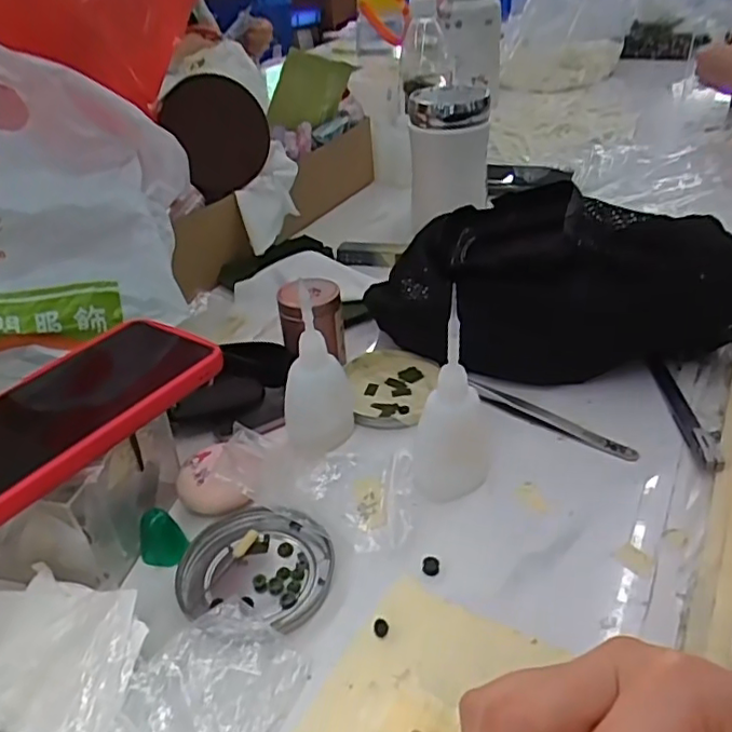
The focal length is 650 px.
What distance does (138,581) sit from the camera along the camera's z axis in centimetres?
34.6

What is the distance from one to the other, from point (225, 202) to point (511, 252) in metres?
0.292

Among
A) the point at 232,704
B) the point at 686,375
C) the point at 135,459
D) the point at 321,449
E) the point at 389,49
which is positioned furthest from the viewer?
the point at 389,49

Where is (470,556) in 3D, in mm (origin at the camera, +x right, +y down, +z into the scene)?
(54, 99, 339)

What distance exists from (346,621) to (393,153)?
2.072 feet

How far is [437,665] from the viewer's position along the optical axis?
0.295 m

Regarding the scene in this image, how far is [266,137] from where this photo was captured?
23.38 inches

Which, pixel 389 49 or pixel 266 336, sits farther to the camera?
pixel 389 49

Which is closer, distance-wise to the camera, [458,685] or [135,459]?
[458,685]

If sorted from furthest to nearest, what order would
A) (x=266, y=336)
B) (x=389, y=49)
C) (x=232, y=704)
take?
(x=389, y=49) → (x=266, y=336) → (x=232, y=704)

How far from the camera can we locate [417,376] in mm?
472

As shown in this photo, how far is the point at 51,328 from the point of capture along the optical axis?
1.503ft

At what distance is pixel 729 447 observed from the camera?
0.379 m

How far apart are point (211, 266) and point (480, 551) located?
39.2 centimetres

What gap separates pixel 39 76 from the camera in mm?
439

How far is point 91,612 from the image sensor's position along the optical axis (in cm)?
30.3

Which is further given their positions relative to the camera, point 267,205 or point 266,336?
point 267,205

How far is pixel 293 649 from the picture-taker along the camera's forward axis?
0.300m

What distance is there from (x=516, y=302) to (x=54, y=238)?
0.326 m

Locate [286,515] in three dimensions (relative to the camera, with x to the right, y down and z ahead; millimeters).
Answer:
(-44, 83, 362)

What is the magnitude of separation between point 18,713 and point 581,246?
372 millimetres

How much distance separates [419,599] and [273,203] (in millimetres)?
419

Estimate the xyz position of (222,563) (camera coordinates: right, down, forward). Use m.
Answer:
(-0.076, 0.105, 0.347)
